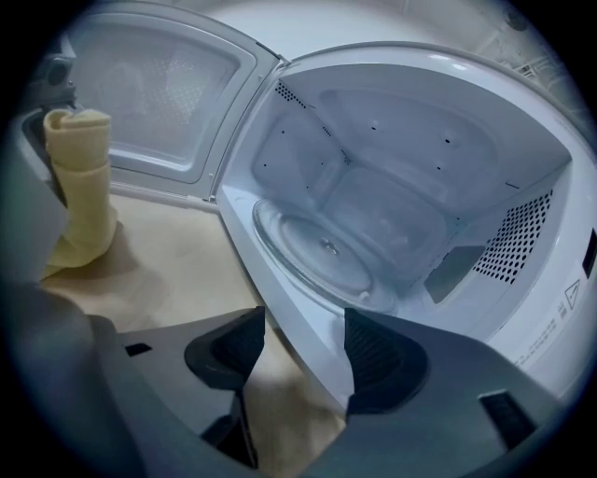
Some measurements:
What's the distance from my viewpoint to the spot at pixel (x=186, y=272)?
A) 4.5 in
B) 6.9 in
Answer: A)
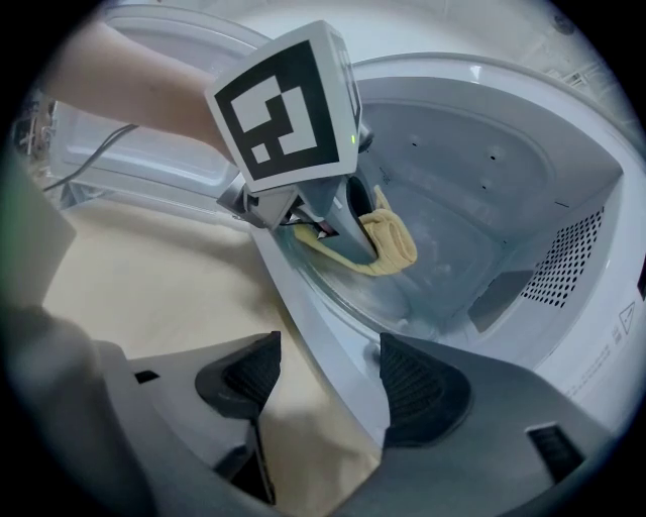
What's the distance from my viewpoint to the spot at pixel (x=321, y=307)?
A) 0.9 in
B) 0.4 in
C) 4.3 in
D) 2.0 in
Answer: C)
